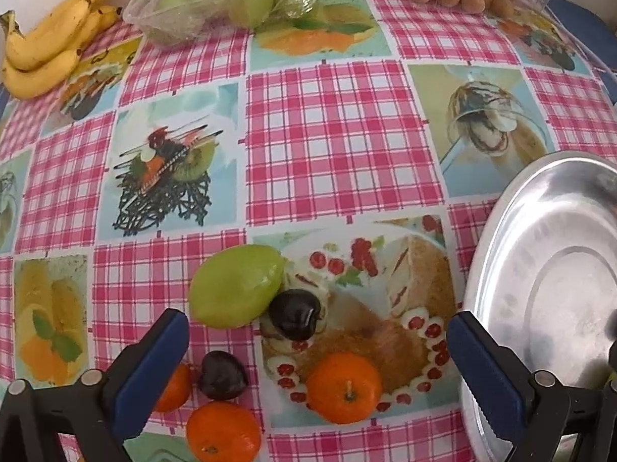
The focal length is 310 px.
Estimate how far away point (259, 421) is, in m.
0.15
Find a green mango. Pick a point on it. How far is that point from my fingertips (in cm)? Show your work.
Where the fingertips would meet: at (314, 301), depth ≈ 13.1 cm
Green mango: at (237, 287), depth ≈ 14.4 cm
Forward = object depth - fingertip depth = 14.4 - 13.1 = 1.3 cm
Right of the fingertips ≈ -3.7 cm
Down from the fingertips ≈ -0.3 cm
Distance = sqrt(forward^2 + right^2 + down^2) = sqrt(1.3^2 + (-3.7)^2 + (-0.3)^2) = 3.9 cm
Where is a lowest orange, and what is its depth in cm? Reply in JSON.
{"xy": [223, 437], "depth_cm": 12.0}
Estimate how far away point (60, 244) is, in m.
0.19
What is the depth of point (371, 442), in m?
0.14
